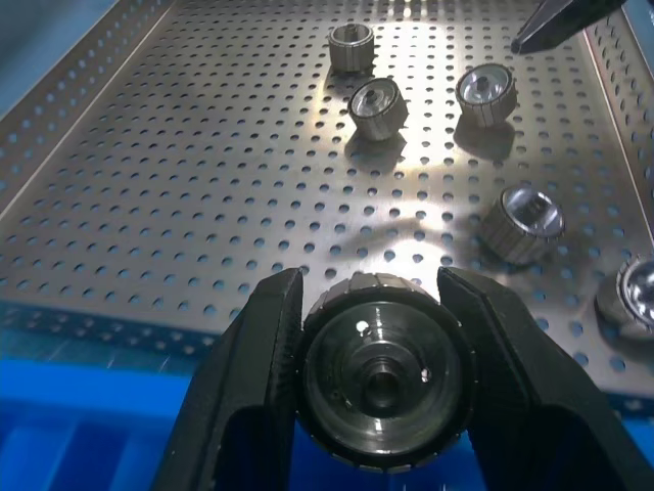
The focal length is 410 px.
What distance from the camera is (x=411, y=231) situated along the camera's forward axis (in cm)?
23.2

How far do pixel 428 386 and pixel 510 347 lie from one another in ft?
0.06

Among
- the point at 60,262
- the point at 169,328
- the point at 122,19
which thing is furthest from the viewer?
the point at 122,19

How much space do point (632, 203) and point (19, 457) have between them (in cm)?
32.1

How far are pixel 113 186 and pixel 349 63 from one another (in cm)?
20.5

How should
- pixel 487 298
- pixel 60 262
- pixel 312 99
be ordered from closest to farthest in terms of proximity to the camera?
pixel 487 298 < pixel 60 262 < pixel 312 99

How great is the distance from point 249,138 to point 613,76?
0.873ft

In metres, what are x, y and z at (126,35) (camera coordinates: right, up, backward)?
(-0.196, 0.210, -0.384)

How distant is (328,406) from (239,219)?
189 mm

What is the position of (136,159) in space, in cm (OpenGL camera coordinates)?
(-14.3, 6.8, -29.8)

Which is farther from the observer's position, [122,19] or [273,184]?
[122,19]

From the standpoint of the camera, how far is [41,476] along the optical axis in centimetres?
14.3

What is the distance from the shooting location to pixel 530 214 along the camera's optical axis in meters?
0.21

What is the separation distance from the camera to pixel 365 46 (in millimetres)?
312

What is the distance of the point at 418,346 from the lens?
7.9cm

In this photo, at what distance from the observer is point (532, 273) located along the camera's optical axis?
0.21 metres

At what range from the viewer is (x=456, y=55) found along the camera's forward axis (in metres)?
0.32

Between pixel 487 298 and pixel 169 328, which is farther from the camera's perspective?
pixel 169 328

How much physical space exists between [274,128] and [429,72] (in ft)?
0.43

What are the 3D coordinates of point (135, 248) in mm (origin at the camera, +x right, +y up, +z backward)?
(-120, 1, -249)

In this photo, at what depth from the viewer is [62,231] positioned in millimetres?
265

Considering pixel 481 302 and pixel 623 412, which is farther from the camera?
pixel 623 412

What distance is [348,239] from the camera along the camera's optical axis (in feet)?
0.76
